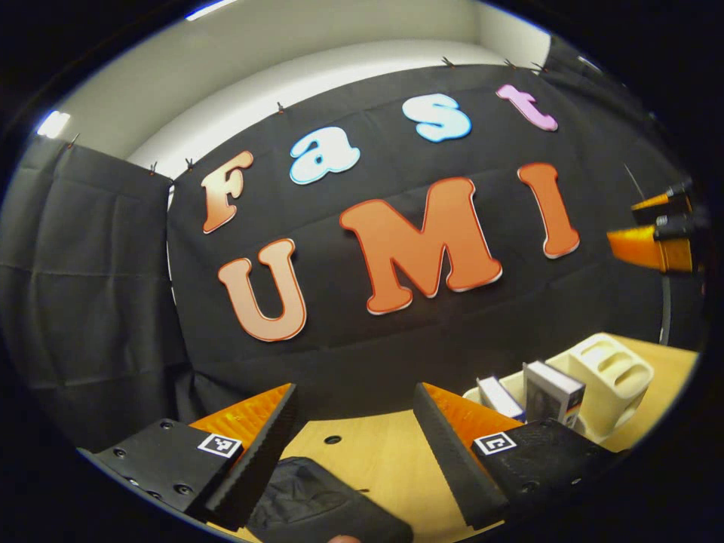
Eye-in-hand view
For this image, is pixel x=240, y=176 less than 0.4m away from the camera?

no

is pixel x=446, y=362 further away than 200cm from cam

no

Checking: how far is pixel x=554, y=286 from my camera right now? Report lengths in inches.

about 22in

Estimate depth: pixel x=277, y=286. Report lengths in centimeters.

about 73cm

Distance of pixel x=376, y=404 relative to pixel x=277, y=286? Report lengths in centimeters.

about 55cm

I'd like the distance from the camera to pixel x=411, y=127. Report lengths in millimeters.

about 626mm

